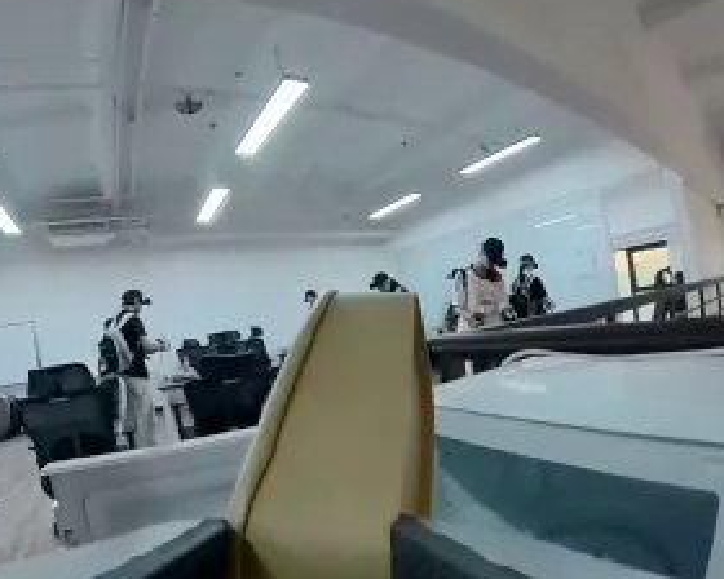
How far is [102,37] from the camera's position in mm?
2293

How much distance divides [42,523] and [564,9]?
4.590 m

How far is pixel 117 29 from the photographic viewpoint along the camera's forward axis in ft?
7.410

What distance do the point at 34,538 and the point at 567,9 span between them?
14.892ft

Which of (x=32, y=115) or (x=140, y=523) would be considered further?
(x=32, y=115)

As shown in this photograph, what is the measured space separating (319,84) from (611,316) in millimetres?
3517

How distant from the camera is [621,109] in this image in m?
2.230

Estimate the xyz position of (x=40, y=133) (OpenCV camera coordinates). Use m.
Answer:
(-3.257, -1.714, 3.140)

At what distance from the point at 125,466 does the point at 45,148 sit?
486.7cm

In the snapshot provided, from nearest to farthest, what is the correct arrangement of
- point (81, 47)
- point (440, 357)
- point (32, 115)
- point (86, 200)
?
1. point (440, 357)
2. point (81, 47)
3. point (32, 115)
4. point (86, 200)

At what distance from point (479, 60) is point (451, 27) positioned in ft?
0.993

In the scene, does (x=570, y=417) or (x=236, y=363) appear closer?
(x=570, y=417)

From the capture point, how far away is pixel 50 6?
186.5 cm

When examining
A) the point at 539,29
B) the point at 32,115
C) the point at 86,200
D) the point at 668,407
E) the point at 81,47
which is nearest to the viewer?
the point at 668,407

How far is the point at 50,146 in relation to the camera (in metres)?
3.433

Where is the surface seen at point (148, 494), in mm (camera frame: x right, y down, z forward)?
(-187, 182, 286)

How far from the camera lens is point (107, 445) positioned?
1.670 meters

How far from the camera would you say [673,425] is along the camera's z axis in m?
0.216

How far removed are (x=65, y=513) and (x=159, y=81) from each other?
4.075m

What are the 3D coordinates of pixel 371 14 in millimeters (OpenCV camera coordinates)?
(52, -990, 1271)

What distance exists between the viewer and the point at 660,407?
254 mm

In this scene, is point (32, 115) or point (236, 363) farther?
point (32, 115)

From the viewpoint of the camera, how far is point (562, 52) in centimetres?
181.4
